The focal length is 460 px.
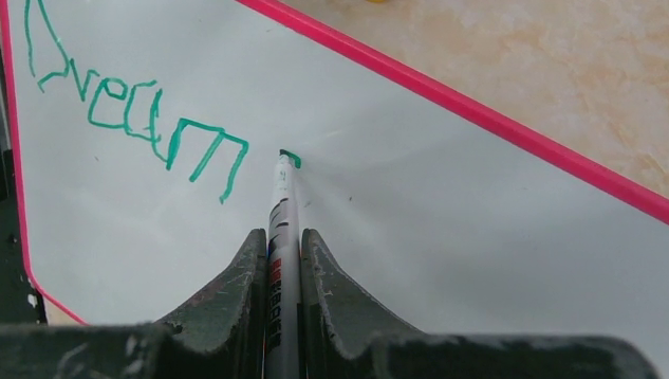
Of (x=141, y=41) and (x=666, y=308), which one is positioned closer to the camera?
(x=666, y=308)

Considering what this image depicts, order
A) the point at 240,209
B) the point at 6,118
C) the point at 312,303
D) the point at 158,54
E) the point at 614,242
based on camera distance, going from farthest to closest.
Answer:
the point at 6,118, the point at 240,209, the point at 158,54, the point at 614,242, the point at 312,303

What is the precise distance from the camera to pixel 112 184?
0.25 meters

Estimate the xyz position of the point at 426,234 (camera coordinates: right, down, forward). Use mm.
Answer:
(36, 18, 187)

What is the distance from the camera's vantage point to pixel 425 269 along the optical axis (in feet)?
0.64

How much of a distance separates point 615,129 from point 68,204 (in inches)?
17.17

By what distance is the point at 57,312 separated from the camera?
14.87 inches

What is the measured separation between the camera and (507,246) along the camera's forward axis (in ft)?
0.58

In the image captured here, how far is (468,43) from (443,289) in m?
0.30

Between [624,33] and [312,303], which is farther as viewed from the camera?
[624,33]

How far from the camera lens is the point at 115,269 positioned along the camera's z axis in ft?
0.96

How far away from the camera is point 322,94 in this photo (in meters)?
0.18

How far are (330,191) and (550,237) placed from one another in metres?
0.09

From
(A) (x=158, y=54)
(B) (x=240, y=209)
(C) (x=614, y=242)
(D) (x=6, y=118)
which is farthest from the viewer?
(D) (x=6, y=118)

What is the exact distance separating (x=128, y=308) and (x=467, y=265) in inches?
9.31

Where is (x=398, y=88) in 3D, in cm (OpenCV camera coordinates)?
(2.3, -3.6, 16.4)

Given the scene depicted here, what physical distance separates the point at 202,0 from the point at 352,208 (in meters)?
0.10

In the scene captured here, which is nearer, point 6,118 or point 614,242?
point 614,242

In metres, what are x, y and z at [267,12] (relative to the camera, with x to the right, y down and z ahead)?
(-0.025, -0.066, 0.166)

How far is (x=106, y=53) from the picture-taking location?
20.7 centimetres

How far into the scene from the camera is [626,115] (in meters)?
0.41

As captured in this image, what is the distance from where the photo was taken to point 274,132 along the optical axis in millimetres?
193

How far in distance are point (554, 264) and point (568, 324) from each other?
26 mm
